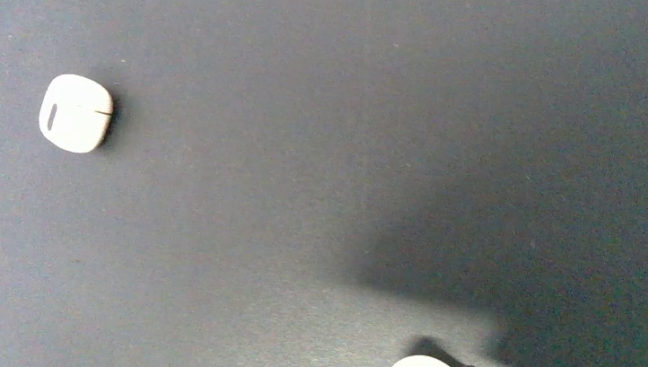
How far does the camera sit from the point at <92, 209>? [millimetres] 244 millimetres
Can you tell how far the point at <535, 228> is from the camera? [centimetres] 12 centimetres
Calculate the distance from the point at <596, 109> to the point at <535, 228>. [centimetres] 4 centimetres
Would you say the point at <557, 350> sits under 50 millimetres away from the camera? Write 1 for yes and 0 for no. 0
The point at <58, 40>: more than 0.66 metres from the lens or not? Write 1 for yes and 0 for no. 0
